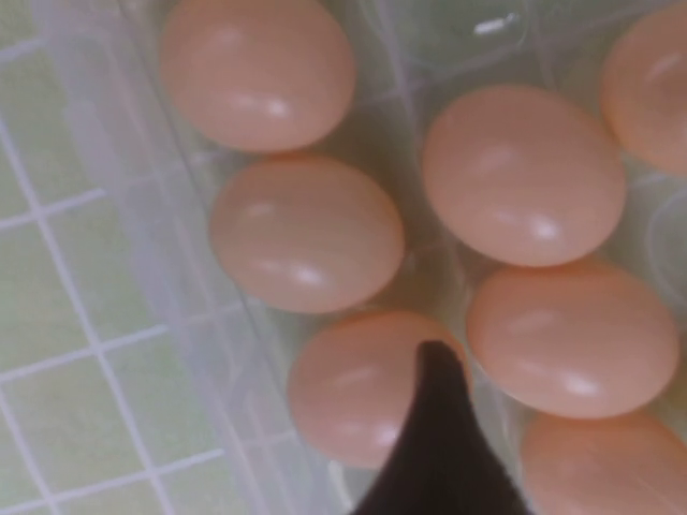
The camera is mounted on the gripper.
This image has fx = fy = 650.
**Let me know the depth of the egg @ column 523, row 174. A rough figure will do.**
Approximately 16 centimetres.

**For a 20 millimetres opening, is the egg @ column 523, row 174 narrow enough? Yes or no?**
No.

